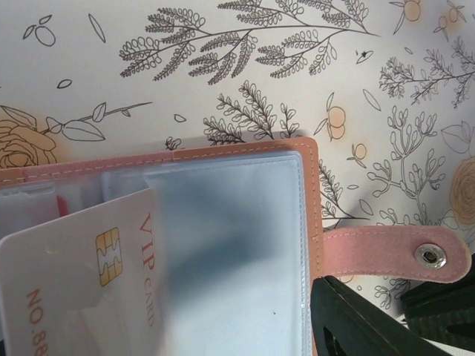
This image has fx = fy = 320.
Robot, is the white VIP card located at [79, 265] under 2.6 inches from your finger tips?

yes

